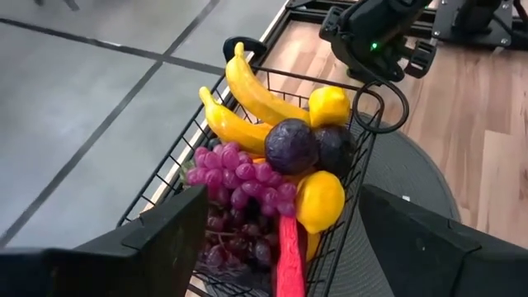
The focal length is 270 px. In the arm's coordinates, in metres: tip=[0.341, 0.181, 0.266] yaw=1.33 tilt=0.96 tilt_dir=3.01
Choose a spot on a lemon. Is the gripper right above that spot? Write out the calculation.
Lemon: pixel (319, 201)
Going straight down, the gripper lands at: (305, 274)
Offset right in the picture ≈ 0.020 m
Offset up in the picture ≈ 0.064 m
Picture right, in the arm's axes = (cos(yaw), sin(yaw)) = (cos(1.33), sin(1.33)) = (0.238, 0.971)
Picture up, in the arm's axes = (-sin(yaw), cos(yaw)) = (-0.971, 0.238)
Move = offset right × picture right + offset up × picture up = 0.020 × (0.238, 0.971) + 0.064 × (-0.971, 0.238) = (-0.057, 0.035) m
New position = tip + move = (0.341, 0.181) + (-0.057, 0.035) = (0.284, 0.216) m
Length of the move = √((-0.057)² + 0.035²) = 0.067 m
Lined up (within 0.02 m)? 0.067 ≥ 0.02, so no
